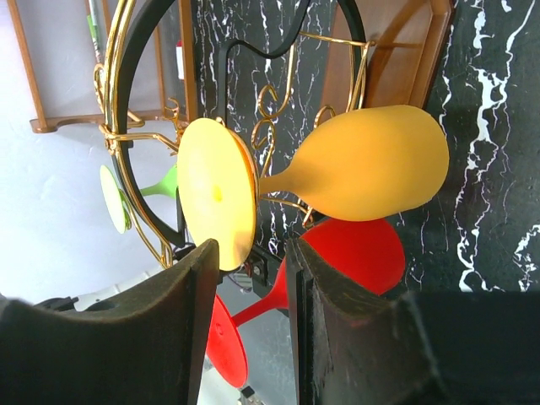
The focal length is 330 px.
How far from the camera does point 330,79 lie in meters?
0.410

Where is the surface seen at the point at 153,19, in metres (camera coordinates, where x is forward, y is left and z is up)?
(0.199, 0.071, 0.113)

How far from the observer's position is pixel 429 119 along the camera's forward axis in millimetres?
239

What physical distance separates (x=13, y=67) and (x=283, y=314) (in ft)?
2.407

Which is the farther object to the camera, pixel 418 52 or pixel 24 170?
pixel 24 170

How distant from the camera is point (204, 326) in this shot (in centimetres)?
12.5

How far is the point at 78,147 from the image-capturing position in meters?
0.765

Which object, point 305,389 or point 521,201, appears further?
point 521,201

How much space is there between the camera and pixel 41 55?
66.7 cm

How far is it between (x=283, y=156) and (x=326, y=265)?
0.448 meters

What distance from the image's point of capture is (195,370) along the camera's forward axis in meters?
0.109

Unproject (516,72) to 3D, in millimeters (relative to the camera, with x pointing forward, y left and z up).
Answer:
(272, -204, 110)

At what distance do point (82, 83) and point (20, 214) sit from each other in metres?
0.325

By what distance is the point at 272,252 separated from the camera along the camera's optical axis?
65.1 centimetres

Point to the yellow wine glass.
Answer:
(362, 164)

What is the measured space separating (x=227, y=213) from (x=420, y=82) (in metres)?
0.270

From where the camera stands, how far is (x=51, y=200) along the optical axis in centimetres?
76.6
